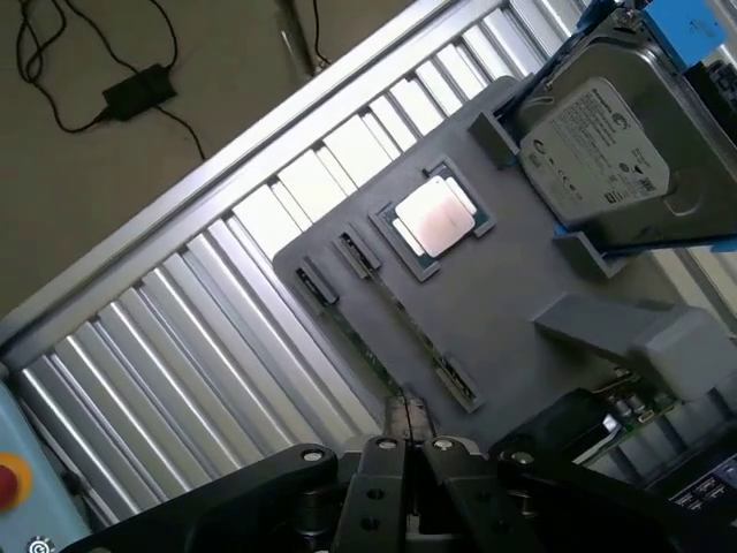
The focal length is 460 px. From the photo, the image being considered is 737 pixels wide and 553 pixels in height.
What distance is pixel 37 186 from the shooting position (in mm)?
1209

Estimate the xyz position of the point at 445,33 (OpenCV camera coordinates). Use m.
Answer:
(0.053, -0.171, 0.310)

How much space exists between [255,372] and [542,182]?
23.0 centimetres

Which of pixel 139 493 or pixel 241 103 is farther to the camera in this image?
pixel 241 103

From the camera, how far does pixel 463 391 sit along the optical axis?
0.29 m

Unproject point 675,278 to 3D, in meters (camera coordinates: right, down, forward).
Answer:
(0.216, -0.003, 0.314)

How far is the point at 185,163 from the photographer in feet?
3.92

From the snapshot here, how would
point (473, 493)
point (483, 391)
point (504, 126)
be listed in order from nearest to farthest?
point (473, 493) → point (504, 126) → point (483, 391)

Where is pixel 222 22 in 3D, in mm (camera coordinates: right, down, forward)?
(-380, -682, 1180)

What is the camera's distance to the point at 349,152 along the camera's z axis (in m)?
0.31

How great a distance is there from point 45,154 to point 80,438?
119.4cm

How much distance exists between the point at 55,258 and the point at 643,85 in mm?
1409

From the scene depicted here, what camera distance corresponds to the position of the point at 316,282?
11.26 inches

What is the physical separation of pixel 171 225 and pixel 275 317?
0.324ft

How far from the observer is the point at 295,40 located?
649 millimetres

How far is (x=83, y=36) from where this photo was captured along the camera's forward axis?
1.19 metres

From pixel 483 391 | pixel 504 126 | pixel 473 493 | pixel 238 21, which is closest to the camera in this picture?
pixel 473 493

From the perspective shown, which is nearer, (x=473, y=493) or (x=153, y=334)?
(x=473, y=493)

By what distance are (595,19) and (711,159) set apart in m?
0.07

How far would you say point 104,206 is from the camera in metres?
1.21

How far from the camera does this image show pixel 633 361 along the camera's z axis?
190 mm

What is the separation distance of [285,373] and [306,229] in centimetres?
10.2

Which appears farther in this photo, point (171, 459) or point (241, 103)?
point (241, 103)
